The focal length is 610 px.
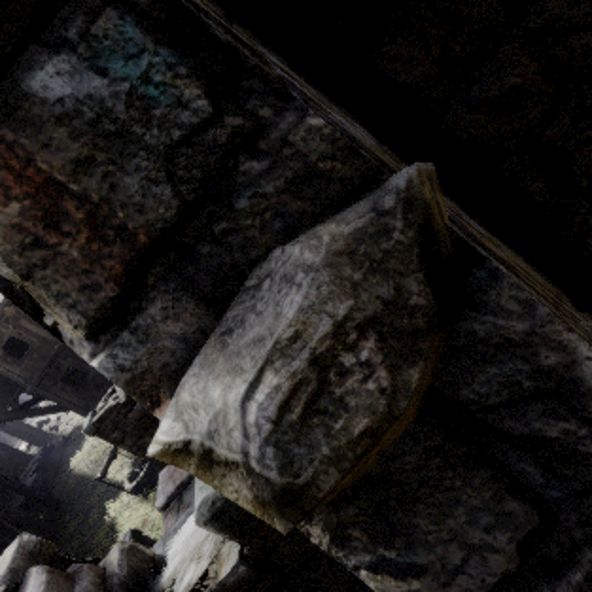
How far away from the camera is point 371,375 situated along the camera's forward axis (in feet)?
3.46

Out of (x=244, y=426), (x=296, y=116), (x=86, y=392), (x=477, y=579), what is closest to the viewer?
(x=244, y=426)

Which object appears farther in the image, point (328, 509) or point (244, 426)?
point (328, 509)

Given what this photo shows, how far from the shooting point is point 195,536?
4.46m

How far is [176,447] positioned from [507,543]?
74 cm

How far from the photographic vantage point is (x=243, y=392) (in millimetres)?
1090

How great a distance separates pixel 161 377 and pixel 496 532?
0.80 m

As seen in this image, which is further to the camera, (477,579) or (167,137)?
(477,579)

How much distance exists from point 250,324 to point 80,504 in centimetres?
3036

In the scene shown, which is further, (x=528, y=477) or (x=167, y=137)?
(x=528, y=477)

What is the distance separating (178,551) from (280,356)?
3972 millimetres

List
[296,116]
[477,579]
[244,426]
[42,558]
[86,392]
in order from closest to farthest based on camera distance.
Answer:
[244,426], [296,116], [477,579], [42,558], [86,392]

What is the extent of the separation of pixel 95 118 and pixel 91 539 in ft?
85.2

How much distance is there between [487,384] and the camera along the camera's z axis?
1265 millimetres

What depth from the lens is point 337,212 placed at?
116cm

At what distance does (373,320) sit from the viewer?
1082mm

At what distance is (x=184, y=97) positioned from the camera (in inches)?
47.1

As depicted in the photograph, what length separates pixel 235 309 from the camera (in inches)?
48.0

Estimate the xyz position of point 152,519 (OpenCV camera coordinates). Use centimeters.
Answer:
(-460, 709, 2119)

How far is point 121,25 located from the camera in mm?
1175

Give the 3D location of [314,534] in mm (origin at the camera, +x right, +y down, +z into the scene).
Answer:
(47, 519, 1426)

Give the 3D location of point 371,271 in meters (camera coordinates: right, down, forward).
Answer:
(0.14, -0.05, 1.11)

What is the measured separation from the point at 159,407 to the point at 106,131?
0.60 metres
